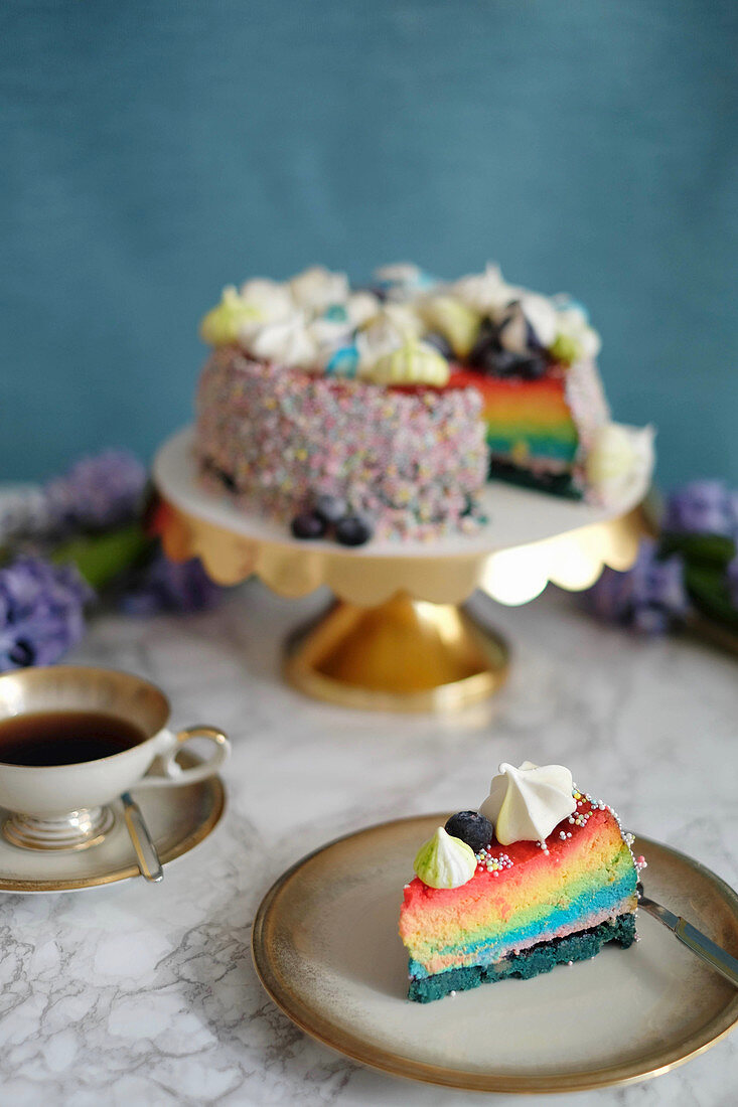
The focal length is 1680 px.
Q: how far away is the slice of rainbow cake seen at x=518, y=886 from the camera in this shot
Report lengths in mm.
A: About 670 millimeters.
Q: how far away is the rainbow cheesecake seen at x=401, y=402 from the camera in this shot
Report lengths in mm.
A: About 833 millimeters.
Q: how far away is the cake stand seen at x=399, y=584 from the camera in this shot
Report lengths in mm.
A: About 822 millimeters.
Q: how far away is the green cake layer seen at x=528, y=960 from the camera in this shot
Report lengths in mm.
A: About 674 millimeters.
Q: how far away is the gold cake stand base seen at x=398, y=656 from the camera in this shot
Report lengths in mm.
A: About 909 millimeters.
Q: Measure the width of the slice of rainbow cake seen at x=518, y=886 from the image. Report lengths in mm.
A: About 73 millimeters.
